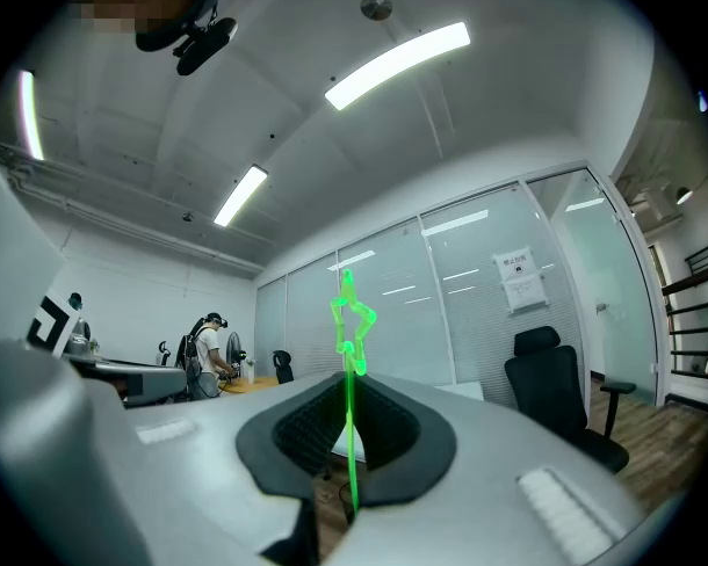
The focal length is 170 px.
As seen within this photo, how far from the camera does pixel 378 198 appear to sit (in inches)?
84.22

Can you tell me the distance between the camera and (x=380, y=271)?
6.215 feet

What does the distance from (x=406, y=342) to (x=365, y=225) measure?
4.791ft

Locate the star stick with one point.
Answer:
(351, 327)

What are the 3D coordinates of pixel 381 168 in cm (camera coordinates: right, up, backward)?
(39.0, 162.3, -223.7)

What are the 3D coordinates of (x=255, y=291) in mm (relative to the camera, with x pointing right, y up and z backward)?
(-2113, -185, -3498)

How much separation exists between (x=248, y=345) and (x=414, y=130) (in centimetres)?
453.7

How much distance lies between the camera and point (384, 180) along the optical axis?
2.16 m

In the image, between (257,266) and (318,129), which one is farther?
(257,266)

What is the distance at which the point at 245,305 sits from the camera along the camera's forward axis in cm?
326.9

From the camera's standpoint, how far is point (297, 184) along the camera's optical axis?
2658mm

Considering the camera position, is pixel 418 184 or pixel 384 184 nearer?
pixel 418 184

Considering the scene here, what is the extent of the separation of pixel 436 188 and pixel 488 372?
1861 millimetres

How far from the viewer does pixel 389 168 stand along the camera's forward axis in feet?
7.05

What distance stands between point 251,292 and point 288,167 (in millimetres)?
2579

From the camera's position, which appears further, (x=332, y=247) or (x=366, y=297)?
(x=332, y=247)

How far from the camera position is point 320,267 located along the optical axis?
2.46m

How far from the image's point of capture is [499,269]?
1.24m
